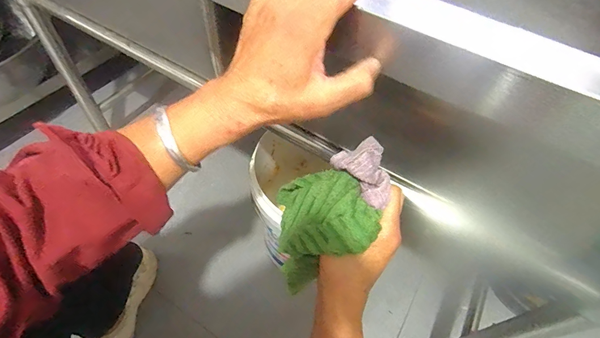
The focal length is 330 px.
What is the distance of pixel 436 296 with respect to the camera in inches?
34.29

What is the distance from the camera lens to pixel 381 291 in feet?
2.93

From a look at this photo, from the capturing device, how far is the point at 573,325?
43.4 centimetres

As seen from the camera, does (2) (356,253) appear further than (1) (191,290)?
No

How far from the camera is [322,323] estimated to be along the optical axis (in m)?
0.31

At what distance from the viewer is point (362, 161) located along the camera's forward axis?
0.31 metres

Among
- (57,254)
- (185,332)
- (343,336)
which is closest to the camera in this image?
(57,254)

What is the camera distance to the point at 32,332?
62.3cm

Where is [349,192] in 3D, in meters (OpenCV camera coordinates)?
(0.047, 0.022, 0.315)

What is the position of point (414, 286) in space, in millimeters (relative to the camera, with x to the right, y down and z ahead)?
(304, 312, 884)

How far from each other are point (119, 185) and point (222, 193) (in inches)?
30.93

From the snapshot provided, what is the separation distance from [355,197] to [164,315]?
0.75 meters

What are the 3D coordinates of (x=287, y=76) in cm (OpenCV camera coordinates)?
(-0.9, -6.9, 24.7)

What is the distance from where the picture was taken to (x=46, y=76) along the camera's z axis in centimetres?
100.7

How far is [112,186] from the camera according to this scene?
24.4 cm

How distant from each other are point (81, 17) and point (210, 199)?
56.1cm

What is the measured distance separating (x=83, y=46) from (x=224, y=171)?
0.62 m

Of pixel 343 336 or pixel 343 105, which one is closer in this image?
pixel 343 105

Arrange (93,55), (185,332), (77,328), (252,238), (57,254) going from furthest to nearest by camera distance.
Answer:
(93,55) → (252,238) → (185,332) → (77,328) → (57,254)

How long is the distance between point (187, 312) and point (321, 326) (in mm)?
661

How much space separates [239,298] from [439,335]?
522 mm

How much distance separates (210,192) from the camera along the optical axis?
1019 mm

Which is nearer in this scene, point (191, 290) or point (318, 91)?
point (318, 91)
